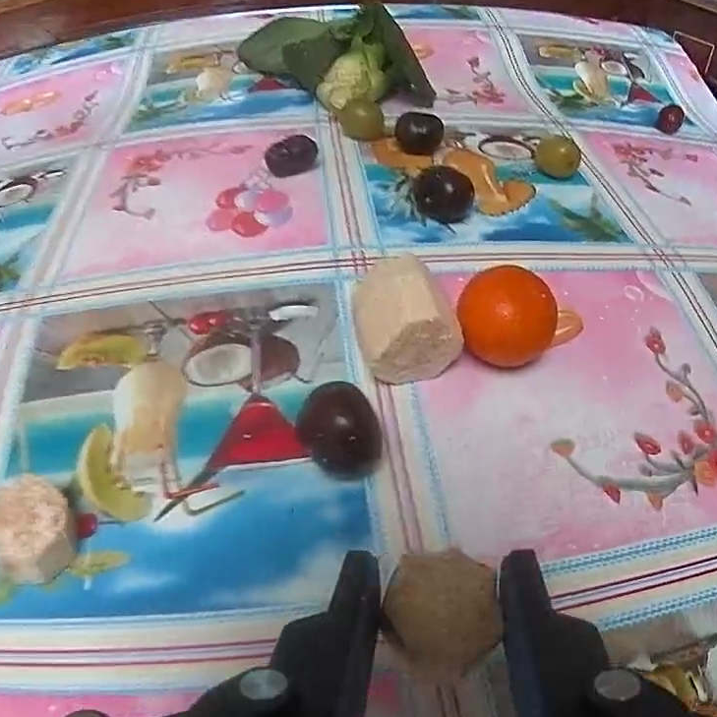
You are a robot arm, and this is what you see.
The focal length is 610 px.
Question: Can I get the width of the dark plum at (340, 427) in cm? No need to be exact.
Answer: 2 centimeters

Question: I'm wondering how far the small red fruit at (670, 117) is from the small tan round fruit at (444, 619).
a. 103 centimeters
b. 40 centimeters
c. 64 centimeters
d. 25 centimeters
Answer: b

Question: Compare the small tan round fruit at (444, 619) with the beige chunk at (402, 331): which one is closer to the camera?
a. the small tan round fruit
b. the beige chunk
Answer: a

